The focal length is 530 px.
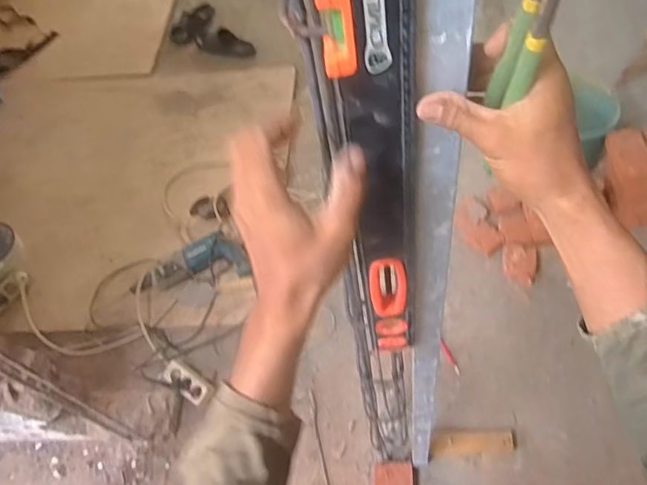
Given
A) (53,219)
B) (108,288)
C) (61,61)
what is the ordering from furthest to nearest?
(61,61) → (53,219) → (108,288)

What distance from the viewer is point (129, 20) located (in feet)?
8.476

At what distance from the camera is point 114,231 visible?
1945 mm

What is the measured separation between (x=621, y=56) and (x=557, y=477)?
1.774 metres

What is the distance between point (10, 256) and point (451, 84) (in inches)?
71.14

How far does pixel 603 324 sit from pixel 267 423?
0.810 feet

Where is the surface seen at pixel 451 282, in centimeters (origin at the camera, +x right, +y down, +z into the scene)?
(42.8, 13.1, 167.6)

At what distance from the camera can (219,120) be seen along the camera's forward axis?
2196 millimetres

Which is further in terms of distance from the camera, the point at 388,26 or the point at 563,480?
the point at 563,480

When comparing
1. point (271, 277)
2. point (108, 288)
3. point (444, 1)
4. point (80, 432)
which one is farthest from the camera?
point (108, 288)

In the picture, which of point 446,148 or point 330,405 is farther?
point 330,405

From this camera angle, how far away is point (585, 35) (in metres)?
2.245

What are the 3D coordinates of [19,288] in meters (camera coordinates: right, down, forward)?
(-0.911, 0.143, 1.774)

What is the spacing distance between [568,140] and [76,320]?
1.757m

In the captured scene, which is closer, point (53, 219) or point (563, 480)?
point (563, 480)

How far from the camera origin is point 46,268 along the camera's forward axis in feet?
6.057

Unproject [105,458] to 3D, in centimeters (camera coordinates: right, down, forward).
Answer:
(-55.0, 56.2, 146.0)

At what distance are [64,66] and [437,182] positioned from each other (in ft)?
7.997

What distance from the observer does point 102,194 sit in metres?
1.994

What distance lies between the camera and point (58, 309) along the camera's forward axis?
5.925 ft

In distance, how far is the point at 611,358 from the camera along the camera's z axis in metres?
0.355

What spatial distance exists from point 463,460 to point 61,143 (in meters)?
1.831

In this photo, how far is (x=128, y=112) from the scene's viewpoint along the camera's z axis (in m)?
2.245
